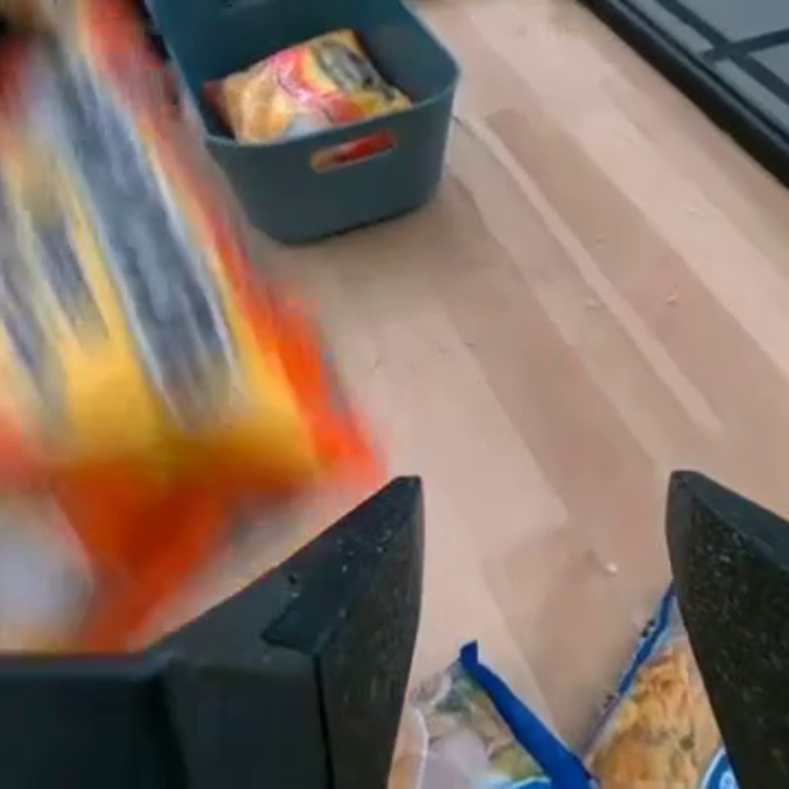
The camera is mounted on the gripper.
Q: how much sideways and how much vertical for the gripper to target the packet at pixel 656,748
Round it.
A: 5 centimeters to the right, 13 centimeters down
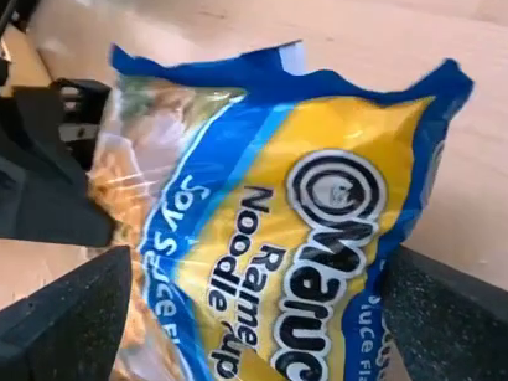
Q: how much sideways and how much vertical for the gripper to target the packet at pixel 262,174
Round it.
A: 0 centimeters to the right, 3 centimeters up
